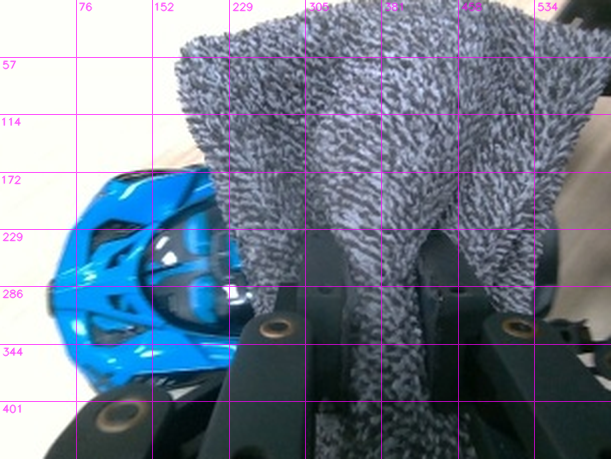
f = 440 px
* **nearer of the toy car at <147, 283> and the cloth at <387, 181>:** the cloth
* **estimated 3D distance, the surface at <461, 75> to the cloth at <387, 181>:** 28 millimeters
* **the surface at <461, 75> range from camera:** 86 millimeters
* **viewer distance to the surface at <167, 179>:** 136 millimeters
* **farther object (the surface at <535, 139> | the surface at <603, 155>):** the surface at <603, 155>
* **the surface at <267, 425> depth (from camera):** 51 millimeters
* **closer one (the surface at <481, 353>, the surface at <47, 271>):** the surface at <481, 353>
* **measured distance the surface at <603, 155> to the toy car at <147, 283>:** 170 millimeters
